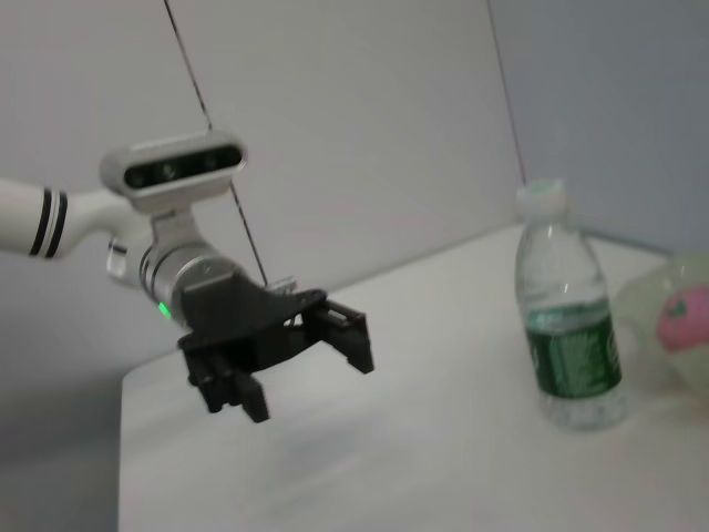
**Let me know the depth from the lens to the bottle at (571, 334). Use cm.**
Roughly 45 cm from the viewpoint.

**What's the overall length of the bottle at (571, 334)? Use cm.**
Approximately 18 cm.

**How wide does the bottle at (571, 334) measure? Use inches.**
roughly 2 in

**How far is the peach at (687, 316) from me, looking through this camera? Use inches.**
Close to 19 in.

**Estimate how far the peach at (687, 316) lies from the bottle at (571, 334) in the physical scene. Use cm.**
The distance is about 10 cm.

